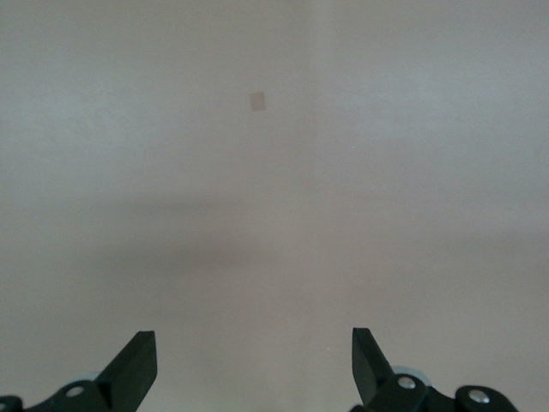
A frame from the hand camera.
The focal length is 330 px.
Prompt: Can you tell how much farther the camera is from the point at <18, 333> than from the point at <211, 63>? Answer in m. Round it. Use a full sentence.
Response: Seen from the camera, the point at <18, 333> lies further off than the point at <211, 63> by about 0.12 m.

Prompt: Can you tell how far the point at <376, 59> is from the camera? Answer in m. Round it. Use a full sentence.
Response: In camera coordinates, the point at <376, 59> has a depth of 0.53 m.

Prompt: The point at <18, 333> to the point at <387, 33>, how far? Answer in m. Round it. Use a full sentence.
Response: The distance of the point at <18, 333> from the point at <387, 33> is about 0.88 m.

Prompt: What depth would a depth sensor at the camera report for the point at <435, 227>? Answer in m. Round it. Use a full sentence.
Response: From where the picture was taken, the point at <435, 227> is about 0.58 m away.

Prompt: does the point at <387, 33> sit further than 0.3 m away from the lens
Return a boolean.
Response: True

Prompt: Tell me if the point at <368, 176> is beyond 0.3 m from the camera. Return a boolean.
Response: True

